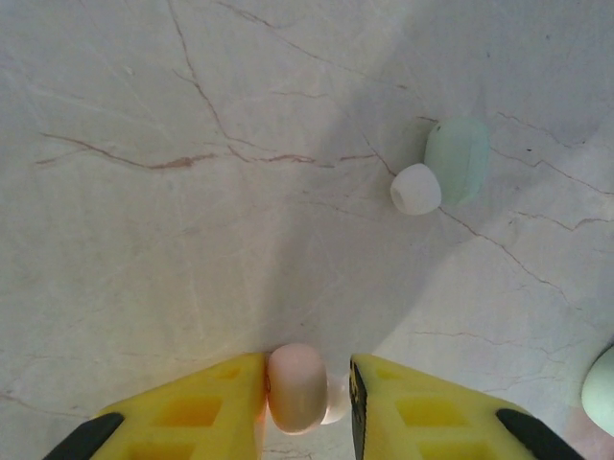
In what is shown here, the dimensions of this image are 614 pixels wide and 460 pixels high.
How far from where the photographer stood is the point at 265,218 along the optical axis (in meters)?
0.085

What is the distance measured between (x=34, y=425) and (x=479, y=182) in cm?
11.1

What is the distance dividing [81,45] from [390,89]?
0.065 m

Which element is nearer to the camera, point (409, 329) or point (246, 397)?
point (246, 397)

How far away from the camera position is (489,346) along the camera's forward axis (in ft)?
0.427

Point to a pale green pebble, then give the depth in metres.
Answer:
(459, 154), 0.088 metres

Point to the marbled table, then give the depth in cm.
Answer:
(145, 240), 7.6 cm

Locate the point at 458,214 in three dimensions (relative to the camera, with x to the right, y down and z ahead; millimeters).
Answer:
(45, -5, 109)

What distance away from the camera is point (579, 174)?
127 mm

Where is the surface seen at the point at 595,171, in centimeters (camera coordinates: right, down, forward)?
(10.2, -2.1, 13.0)

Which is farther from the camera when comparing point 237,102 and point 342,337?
point 342,337

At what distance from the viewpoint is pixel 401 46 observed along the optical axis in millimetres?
88

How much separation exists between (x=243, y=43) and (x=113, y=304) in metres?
0.059

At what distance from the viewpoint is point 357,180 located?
9.2 cm

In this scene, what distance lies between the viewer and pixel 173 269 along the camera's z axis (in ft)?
0.261

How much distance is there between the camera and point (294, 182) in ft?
0.282

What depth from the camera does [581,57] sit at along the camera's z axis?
4.47 inches

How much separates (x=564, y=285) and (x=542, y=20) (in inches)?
3.61

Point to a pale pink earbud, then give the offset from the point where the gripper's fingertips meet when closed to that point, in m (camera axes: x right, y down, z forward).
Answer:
(296,385), offset (-0.003, -0.001, -0.010)
